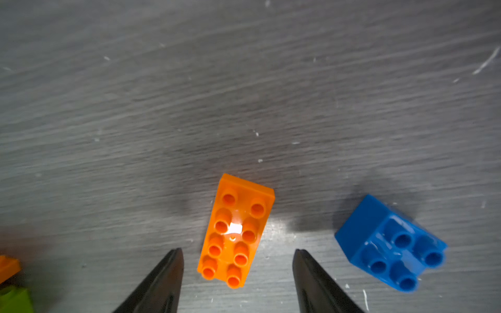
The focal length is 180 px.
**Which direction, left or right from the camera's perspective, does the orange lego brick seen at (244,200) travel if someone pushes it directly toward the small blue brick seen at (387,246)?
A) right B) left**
A

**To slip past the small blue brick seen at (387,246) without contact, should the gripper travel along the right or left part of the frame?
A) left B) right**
A

